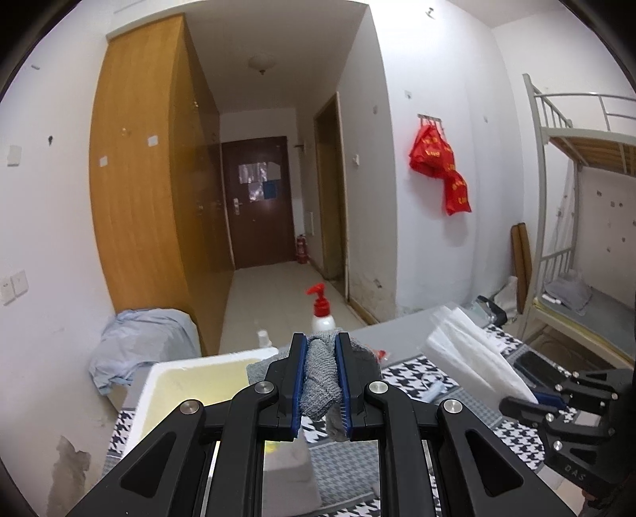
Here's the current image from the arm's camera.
Q: Depth reading at pixel (520, 249)?
A: Close to 5.8 ft.
Q: If I'm looking through this camera, how far away is the grey knit sock at (320, 384)?
A: The depth is 0.3 ft.
Q: Depth-wise, how much farther is pixel (313, 124) than pixel (302, 360)?
A: That's about 8.2 ft.
Q: Pixel (220, 215) or pixel (242, 78), which one's closer?
A: Pixel (242, 78) is closer.
